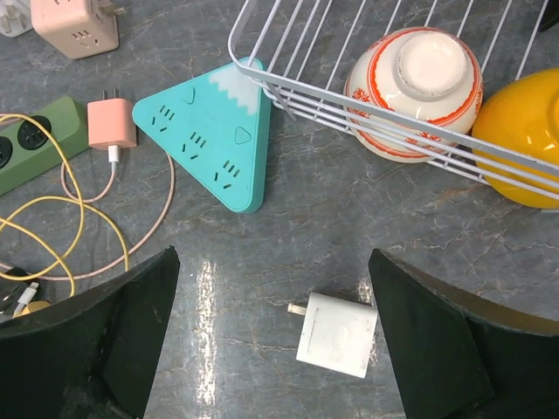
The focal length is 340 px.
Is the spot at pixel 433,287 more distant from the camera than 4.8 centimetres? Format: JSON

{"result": true}

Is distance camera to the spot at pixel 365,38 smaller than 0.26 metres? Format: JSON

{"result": false}

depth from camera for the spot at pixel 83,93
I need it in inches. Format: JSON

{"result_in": 14.5}

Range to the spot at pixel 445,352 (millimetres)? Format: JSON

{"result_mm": 85}

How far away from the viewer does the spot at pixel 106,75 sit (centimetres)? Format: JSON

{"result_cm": 36.9}

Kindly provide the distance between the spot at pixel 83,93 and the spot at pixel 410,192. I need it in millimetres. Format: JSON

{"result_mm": 355}

